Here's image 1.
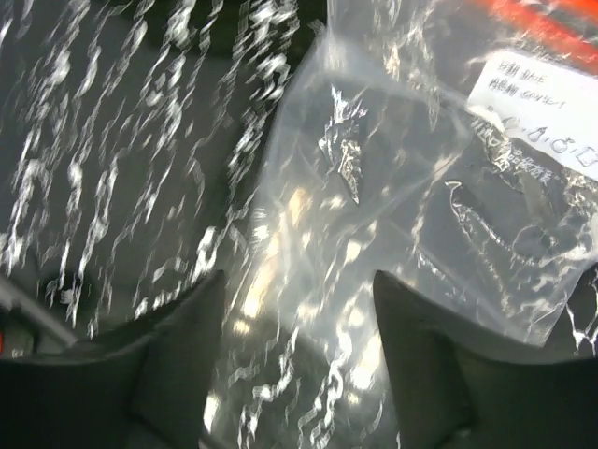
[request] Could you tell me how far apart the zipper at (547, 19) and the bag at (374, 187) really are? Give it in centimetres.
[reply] Approximately 19 cm.
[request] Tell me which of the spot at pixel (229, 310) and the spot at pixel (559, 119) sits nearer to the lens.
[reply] Closer: the spot at pixel (559, 119)
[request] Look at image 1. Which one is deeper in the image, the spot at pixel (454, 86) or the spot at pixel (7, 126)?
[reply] That would be the spot at pixel (7, 126).
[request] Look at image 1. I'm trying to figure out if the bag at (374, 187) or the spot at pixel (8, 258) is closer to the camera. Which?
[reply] Pretty sure it's the bag at (374, 187).
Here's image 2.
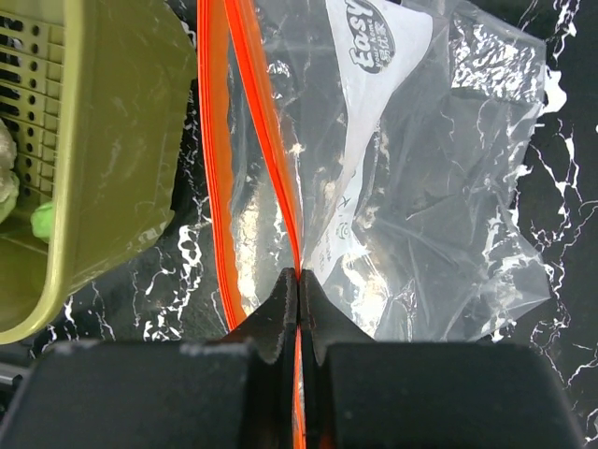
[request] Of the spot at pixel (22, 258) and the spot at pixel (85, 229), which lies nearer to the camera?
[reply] The spot at pixel (85, 229) is nearer.
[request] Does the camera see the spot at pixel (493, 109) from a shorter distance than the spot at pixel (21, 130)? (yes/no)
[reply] yes
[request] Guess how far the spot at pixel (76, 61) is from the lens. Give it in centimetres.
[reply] Depth: 18 cm.
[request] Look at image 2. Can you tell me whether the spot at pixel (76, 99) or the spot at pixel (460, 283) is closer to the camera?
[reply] The nearer one is the spot at pixel (76, 99).
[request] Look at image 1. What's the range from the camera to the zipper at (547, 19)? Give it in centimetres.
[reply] Approximately 28 cm.
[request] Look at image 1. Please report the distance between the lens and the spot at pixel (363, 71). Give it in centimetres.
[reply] That's 33 cm.
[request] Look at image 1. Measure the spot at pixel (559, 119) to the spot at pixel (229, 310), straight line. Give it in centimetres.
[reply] I'd say 34 cm.
